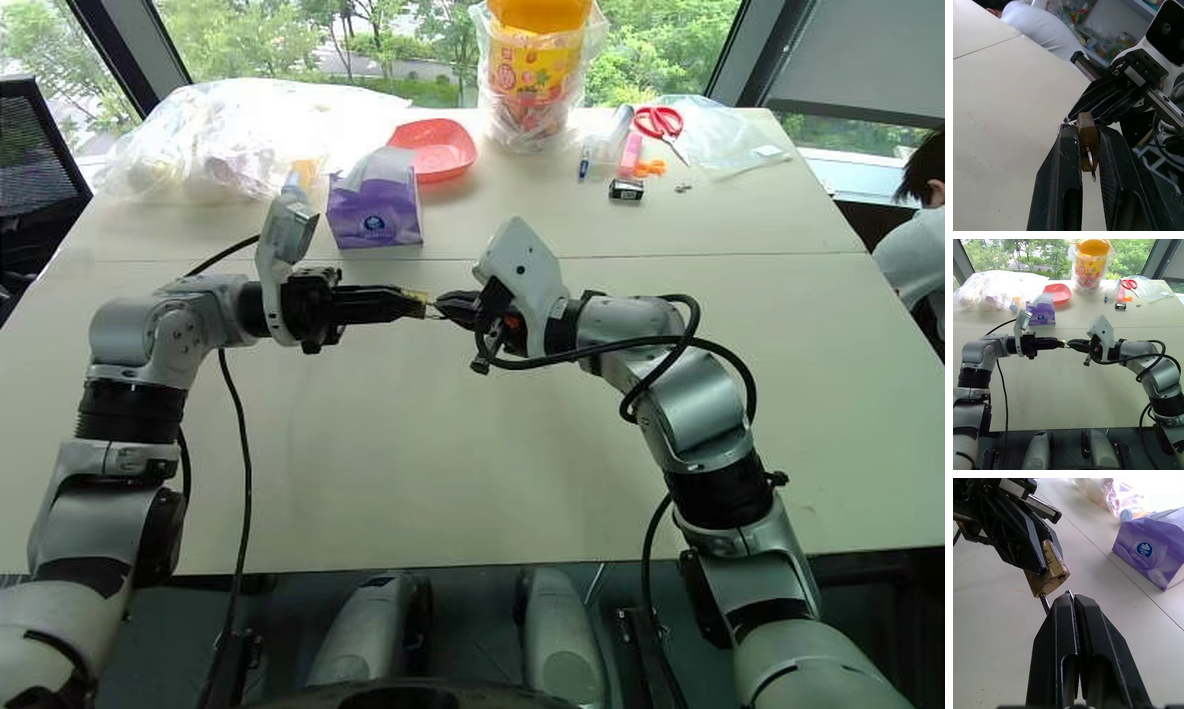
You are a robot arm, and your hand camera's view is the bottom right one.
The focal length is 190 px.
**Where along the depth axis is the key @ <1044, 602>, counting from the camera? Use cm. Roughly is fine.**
11

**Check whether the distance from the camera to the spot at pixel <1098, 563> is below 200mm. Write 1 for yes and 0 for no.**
0

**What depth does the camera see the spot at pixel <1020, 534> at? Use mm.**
105

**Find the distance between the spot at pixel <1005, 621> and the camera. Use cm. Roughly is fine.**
23

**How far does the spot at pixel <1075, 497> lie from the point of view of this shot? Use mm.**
523

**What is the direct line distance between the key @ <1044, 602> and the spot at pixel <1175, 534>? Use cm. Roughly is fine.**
24

